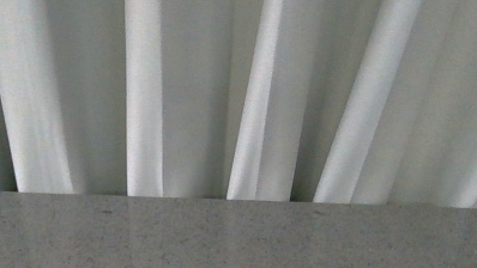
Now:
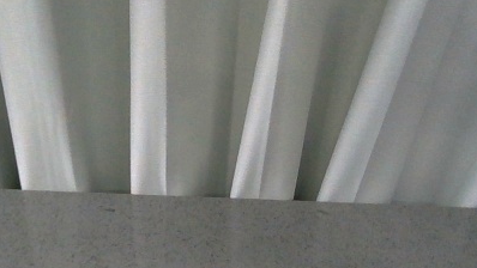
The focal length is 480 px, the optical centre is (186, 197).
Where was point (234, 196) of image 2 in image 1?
[230, 198]
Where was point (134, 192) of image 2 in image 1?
[131, 193]
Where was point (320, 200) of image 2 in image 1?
[316, 201]
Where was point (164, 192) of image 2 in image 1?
[161, 193]
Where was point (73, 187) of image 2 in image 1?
[70, 189]
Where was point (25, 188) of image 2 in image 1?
[22, 190]
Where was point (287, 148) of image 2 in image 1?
[282, 150]
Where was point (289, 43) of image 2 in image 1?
[284, 45]
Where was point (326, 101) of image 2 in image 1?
[322, 102]
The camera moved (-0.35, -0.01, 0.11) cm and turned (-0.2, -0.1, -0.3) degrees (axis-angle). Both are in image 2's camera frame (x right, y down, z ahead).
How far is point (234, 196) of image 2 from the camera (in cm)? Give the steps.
Same point in image 1: (230, 198)
Lens distortion: small
Corrected for the turn = (230, 198) rotated by (0.2, 0.1, 0.3) degrees = (231, 197)
Disparity in x = 231 - 234 = -3 px, too small to triangulate
Depth by eye: about 65.8 cm
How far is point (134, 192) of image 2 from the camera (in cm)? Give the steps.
Same point in image 1: (131, 193)
Lens distortion: small
Corrected for the turn = (131, 193) rotated by (0.2, 0.1, 0.3) degrees = (132, 191)
Disparity in x = 132 - 134 = -2 px, too small to triangulate
Depth by eye: about 66.1 cm
